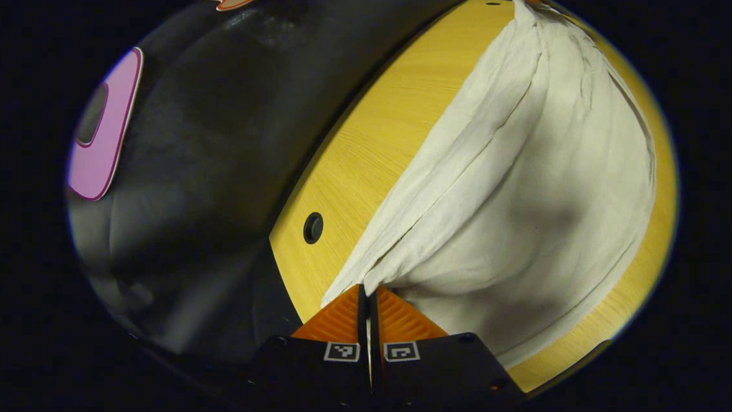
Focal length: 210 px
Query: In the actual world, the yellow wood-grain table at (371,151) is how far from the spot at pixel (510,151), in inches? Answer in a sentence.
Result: The spot at pixel (510,151) lies at a distance from the yellow wood-grain table at (371,151) of about 7.8 in.
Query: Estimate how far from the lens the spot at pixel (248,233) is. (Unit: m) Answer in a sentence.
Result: The z-distance from the camera to the spot at pixel (248,233) is 0.371 m.
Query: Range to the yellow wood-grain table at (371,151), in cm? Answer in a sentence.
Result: From the lens, the yellow wood-grain table at (371,151) is about 28.9 cm away.
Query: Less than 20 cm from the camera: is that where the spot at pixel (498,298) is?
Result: yes
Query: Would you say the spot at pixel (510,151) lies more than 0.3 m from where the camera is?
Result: no
